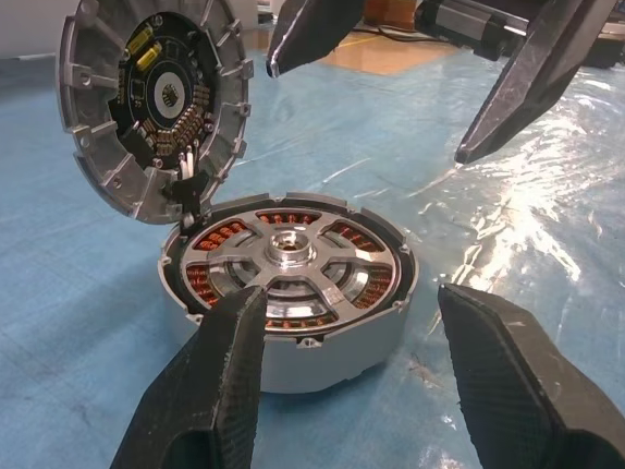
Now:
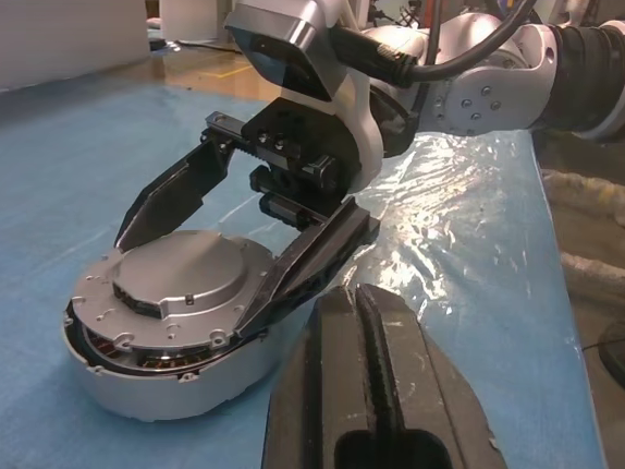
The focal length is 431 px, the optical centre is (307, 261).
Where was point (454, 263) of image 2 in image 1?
[606, 258]
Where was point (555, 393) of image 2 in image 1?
out of view
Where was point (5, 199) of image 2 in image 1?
hidden
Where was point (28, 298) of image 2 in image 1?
[118, 233]
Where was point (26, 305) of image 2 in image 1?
[115, 240]
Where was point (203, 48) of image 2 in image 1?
hidden
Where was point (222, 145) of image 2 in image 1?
moved
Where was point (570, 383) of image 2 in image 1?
out of view
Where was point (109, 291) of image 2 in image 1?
moved
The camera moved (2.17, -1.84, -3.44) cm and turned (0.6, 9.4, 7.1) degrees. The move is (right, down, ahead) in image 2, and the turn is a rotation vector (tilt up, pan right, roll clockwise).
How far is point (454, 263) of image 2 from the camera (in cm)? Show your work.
Match in image 1: (606, 258)
Lens distortion: small
Without the rotation = (606, 258) rotated by (-0.6, -9.4, -7.1) degrees = (509, 233)
Disparity in x = 509 - 454 = 55 px
Pixels from centre = 509 - 307 = 202 px
Depth = (focal length * move right - pixels from centre * move ahead) / disparity = (431 * 2.17 - 202 * (-3.44)) / 55 = (935.27 - (-694.88)) / 55 = 1630.15 / 55 = 29.6 cm
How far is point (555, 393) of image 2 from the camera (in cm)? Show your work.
Match in image 1: out of view, so can't triangulate
Estimated depth ~ 20.2 cm
